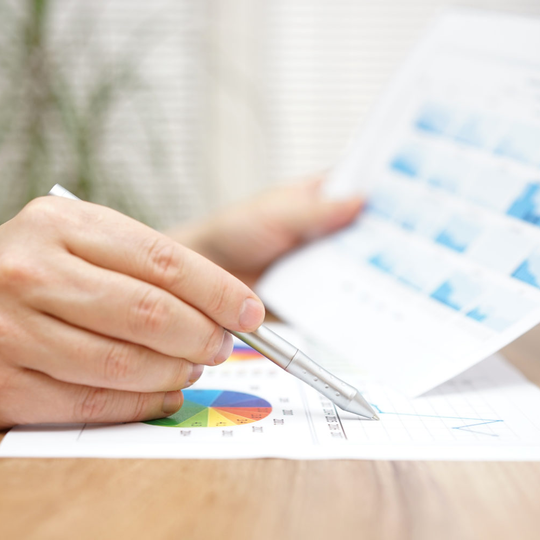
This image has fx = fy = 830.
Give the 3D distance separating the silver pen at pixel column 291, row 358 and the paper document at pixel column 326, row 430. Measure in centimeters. 3 cm.
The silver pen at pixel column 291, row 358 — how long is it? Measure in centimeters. 14 cm.
